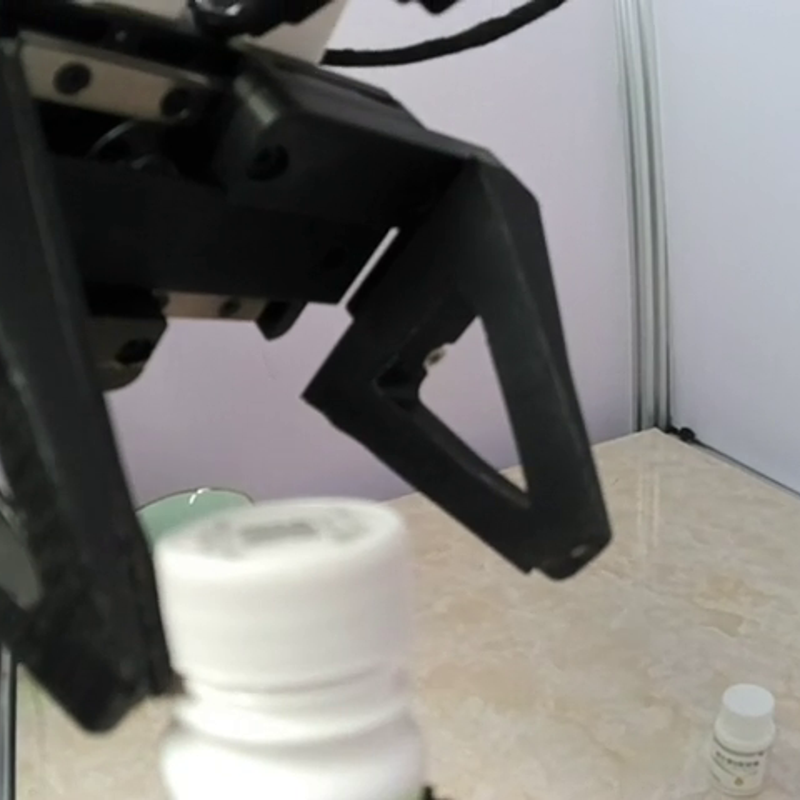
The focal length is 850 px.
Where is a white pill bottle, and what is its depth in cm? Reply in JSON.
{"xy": [280, 742], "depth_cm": 7.3}
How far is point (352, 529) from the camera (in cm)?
8.4
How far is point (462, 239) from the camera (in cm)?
16.4
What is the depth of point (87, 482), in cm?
8.3
